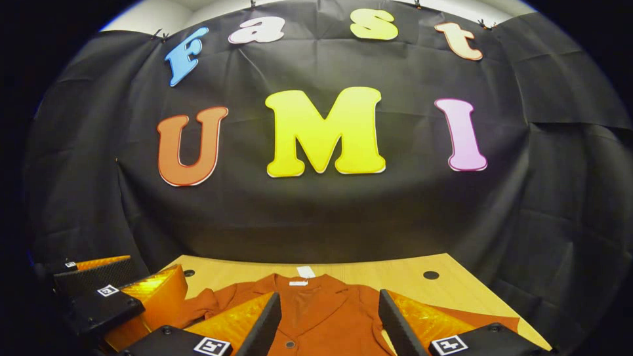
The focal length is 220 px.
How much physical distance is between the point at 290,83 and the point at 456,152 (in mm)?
495

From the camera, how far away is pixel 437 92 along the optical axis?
49.1 centimetres

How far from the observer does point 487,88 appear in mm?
476

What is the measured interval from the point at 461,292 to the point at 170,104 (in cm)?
97.7

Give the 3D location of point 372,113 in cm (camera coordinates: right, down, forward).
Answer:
(14.0, -19.2, 50.3)

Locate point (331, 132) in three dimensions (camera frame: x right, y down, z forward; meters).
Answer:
(0.036, -0.130, 0.511)

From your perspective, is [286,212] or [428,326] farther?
[286,212]

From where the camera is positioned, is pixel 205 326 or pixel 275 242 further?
pixel 275 242

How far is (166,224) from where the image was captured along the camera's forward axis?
50.8 centimetres

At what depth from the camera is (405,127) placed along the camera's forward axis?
0.50 metres

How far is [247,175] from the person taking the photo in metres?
0.52

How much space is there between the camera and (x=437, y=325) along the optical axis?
6.7 cm

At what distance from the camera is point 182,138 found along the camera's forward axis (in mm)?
507

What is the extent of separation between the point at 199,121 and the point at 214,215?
299 millimetres

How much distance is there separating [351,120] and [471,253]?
59.1 centimetres

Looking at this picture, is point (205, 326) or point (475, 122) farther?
point (475, 122)

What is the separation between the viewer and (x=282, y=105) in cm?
51.2

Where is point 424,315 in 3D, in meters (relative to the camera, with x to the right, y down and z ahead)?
(0.058, 0.084, 0.080)

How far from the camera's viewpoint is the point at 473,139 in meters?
0.48

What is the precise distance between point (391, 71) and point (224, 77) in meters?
0.48

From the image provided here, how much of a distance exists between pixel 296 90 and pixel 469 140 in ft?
1.65
